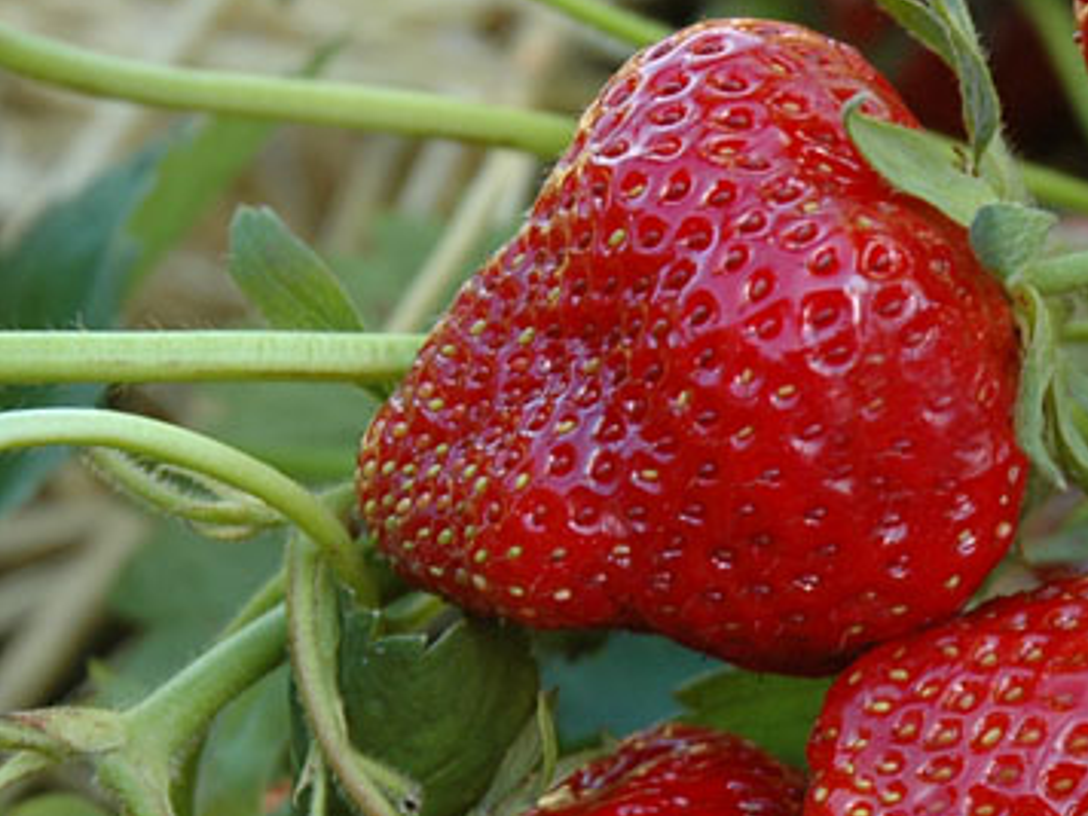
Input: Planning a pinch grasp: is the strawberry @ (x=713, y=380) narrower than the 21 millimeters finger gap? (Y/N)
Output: N
